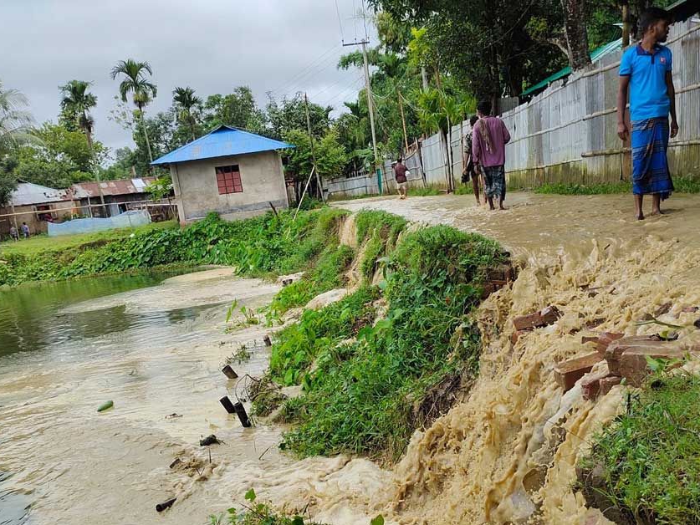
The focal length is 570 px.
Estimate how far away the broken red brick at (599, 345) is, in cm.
323.0
